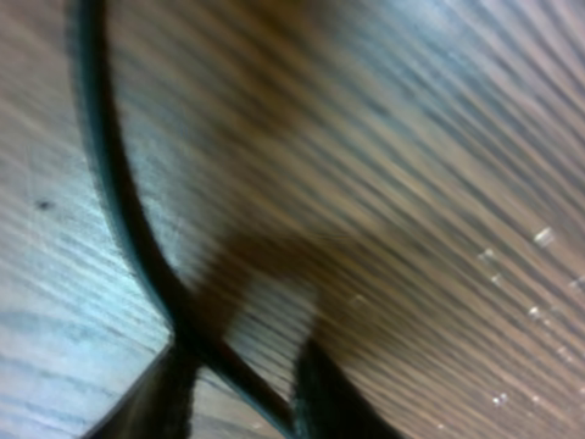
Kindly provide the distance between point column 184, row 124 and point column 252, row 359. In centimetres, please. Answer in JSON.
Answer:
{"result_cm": 5.8}
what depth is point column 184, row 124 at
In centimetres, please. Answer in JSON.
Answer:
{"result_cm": 6.7}
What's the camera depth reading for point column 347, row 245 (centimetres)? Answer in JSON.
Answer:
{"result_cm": 8.0}
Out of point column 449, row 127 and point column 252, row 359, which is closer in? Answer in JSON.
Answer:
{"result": "point column 449, row 127"}
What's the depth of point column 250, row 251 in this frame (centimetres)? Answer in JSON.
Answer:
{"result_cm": 8.0}
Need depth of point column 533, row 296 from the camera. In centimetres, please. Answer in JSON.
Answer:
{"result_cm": 8.8}
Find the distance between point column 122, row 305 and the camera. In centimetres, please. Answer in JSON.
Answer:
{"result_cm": 8.5}
